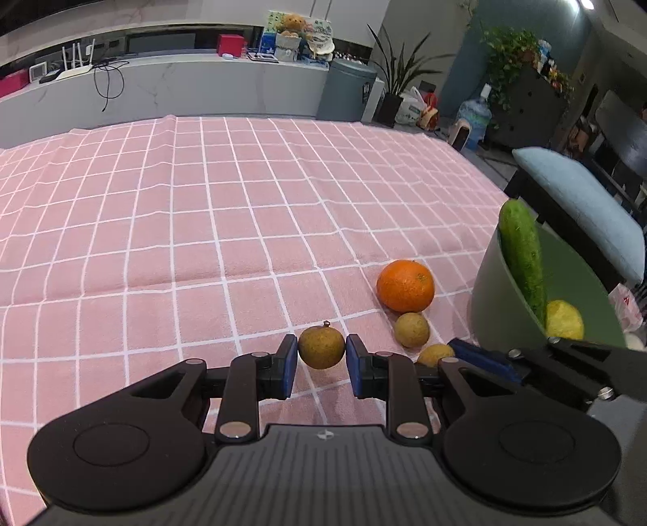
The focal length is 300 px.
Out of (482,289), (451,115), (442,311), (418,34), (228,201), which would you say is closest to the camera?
(482,289)

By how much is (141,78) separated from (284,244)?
4.682ft

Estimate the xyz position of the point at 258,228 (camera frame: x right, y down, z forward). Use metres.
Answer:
(-0.060, -0.037, 0.266)

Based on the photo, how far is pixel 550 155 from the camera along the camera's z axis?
22.91 inches

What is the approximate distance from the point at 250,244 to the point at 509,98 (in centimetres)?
270.9

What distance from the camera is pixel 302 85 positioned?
1.41 m

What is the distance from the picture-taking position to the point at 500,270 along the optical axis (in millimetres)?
190

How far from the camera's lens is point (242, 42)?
1.21 metres

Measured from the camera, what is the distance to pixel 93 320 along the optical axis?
163 millimetres

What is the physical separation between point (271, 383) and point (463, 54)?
2642 millimetres

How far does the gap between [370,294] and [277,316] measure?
0.261 feet

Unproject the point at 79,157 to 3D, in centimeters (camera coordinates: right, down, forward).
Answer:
(-32.0, -14.7, 27.7)

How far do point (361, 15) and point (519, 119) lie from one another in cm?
170.9

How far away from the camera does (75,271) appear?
0.594 ft

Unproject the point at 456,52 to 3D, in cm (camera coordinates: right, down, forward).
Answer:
(101.6, -168.0, 173.4)

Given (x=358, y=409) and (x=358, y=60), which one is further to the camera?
(x=358, y=60)

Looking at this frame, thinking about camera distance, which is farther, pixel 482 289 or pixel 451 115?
pixel 451 115

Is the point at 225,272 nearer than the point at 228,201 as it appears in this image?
Yes

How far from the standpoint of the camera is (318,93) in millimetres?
1476

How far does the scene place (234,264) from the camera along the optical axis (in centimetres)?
23.0

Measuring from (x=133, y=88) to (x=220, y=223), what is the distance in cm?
139.4

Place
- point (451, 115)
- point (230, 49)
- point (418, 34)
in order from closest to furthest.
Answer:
1. point (230, 49)
2. point (418, 34)
3. point (451, 115)

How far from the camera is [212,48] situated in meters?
1.29
